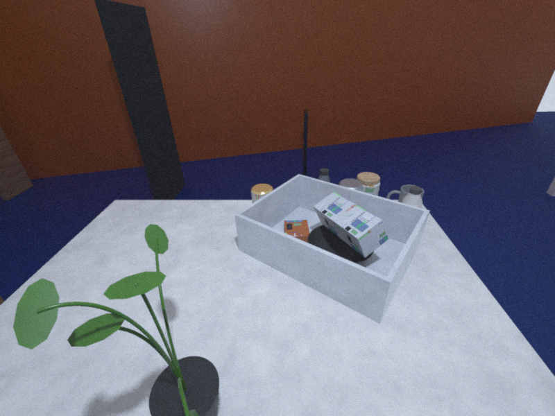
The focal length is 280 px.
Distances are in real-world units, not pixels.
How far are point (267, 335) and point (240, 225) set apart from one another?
11.04 inches

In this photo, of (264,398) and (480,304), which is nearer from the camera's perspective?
(264,398)

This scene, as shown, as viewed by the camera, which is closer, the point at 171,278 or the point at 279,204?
the point at 171,278

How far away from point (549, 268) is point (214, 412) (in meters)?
2.17

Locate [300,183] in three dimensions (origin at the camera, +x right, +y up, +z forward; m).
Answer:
(0.075, 0.082, 0.922)

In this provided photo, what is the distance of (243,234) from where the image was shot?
73.4 centimetres

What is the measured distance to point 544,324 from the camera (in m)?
1.37

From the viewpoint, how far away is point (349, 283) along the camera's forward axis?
575 mm

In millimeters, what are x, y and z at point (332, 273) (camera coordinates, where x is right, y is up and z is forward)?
(117, -140, 593)

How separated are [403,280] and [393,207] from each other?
196 mm

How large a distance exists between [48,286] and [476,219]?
2579mm

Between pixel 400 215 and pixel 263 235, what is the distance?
0.38 metres

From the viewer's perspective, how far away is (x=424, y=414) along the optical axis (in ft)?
1.43

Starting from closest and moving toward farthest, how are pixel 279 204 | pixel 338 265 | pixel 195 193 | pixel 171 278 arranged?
pixel 338 265, pixel 171 278, pixel 279 204, pixel 195 193

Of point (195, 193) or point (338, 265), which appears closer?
point (338, 265)

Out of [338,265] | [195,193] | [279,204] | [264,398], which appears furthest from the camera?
[195,193]

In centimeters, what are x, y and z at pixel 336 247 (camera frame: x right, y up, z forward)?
(16.4, -11.0, 77.0)

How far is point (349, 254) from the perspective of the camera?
2.450ft

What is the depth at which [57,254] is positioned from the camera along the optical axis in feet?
2.60

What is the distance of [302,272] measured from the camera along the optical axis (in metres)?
0.65

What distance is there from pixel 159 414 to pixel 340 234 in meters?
0.50

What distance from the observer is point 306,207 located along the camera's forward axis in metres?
0.95

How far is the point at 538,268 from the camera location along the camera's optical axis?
169.4 centimetres
